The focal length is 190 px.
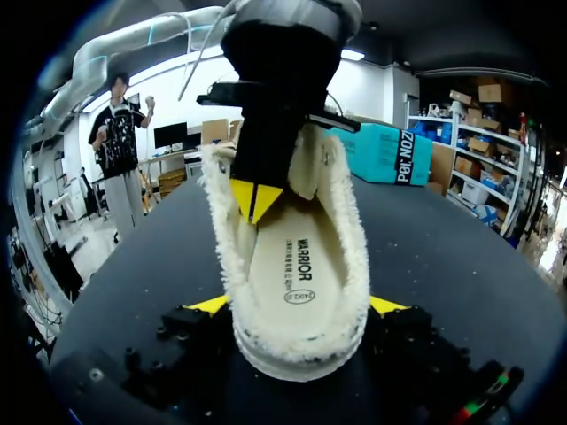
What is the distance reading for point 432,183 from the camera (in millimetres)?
1558

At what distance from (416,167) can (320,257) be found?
18.44 inches

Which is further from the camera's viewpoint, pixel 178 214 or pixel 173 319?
pixel 178 214

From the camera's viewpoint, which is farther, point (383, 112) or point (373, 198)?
point (383, 112)

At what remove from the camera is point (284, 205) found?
0.177 metres

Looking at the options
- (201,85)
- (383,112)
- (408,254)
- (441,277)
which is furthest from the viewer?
(383,112)

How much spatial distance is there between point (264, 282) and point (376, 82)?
418.8cm

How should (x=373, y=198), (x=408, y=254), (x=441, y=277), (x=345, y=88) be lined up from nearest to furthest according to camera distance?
(x=441, y=277) → (x=408, y=254) → (x=373, y=198) → (x=345, y=88)

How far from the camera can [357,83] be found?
2621mm

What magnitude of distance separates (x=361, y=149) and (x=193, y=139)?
10.014 feet

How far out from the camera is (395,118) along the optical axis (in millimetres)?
2871

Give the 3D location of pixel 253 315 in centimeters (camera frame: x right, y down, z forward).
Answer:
(-1.7, 3.6, 6.7)

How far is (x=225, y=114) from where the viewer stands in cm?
253.0

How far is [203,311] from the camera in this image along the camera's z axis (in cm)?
7.0

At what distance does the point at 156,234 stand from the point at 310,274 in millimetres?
217

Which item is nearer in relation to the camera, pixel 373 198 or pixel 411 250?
pixel 411 250

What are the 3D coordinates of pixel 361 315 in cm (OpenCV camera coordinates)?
(2.7, 3.7, 6.7)

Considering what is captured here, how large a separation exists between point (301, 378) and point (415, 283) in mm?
129

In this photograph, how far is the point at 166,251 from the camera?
170 mm

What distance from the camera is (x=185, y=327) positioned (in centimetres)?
5.8

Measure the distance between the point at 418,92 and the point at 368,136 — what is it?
14.269 feet

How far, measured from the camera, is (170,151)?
2382 mm

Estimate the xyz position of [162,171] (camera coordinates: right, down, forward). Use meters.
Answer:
(-2.335, -0.972, 2.555)
